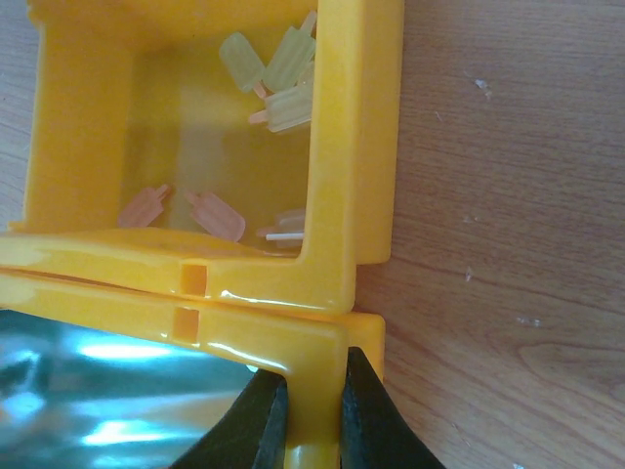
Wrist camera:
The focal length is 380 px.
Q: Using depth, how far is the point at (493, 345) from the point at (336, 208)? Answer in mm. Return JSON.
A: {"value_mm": 86}
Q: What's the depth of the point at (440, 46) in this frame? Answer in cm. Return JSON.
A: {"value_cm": 14.0}
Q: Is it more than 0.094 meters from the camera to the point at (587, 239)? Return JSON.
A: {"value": true}
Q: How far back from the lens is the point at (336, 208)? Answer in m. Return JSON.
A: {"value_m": 0.076}
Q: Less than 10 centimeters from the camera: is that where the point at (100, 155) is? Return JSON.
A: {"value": false}
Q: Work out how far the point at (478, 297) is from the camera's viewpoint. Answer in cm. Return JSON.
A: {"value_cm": 12.9}
